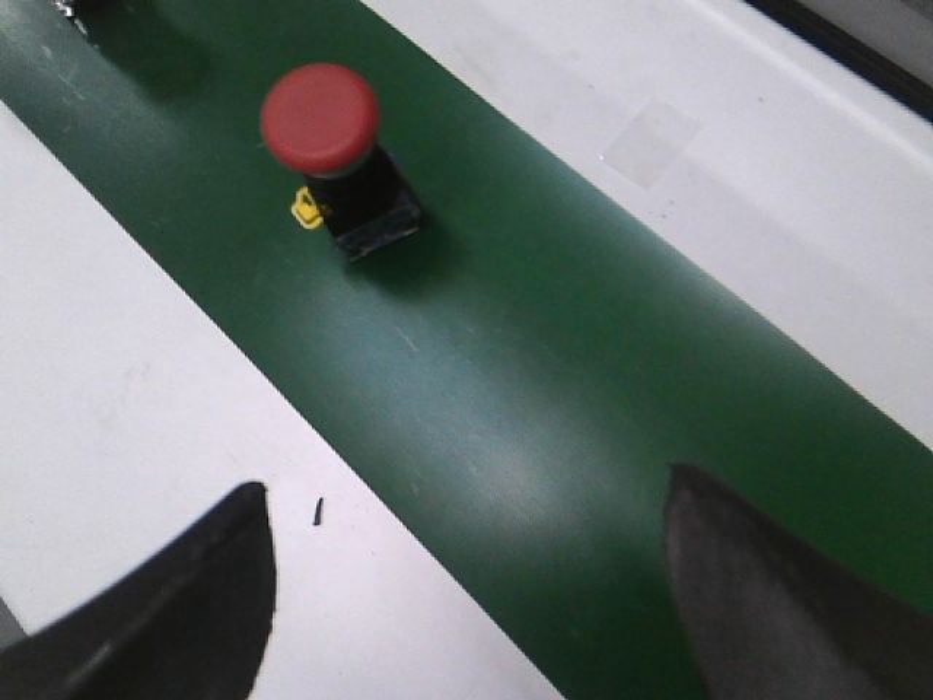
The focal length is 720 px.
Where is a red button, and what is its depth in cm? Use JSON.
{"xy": [322, 108], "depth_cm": 21.0}
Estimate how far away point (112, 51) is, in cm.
33.5
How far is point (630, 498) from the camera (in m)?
0.253
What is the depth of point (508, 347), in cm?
27.4
